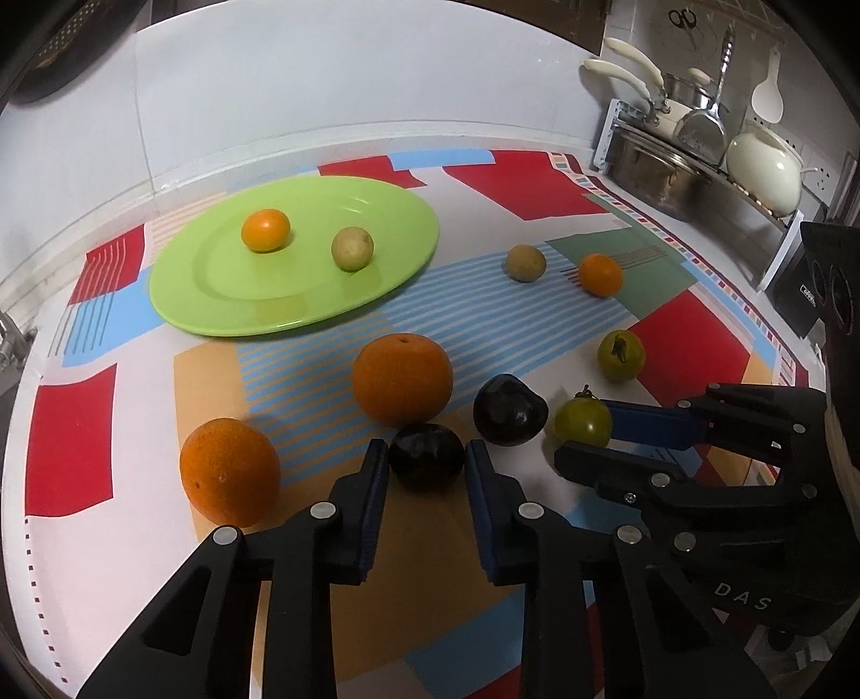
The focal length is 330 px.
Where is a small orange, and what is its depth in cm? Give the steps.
Position in the image: (401, 375)
Edges: (352, 380), (452, 380)
Span in the image = 452 - 352 = 100 px
Real span ≈ 3.8 cm
Depth = focal length * real span / span in the image = 330 * 3.8 / 100 = 12.5 cm
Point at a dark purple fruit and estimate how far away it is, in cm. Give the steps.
Position in the image: (509, 413)
Edges: (478, 390), (535, 435)
Span in the image = sqrt((535 - 478)^2 + (435 - 390)^2) = 73 px
Real span ≈ 3.0 cm
Depth = focal length * real span / span in the image = 330 * 3.0 / 73 = 13.6 cm
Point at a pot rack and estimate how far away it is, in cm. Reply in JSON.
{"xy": [622, 115], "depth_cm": 39.9}
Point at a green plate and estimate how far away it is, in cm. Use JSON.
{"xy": [210, 285], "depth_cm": 18.3}
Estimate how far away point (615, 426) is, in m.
0.133
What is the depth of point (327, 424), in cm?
13.8
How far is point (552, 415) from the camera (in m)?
0.150
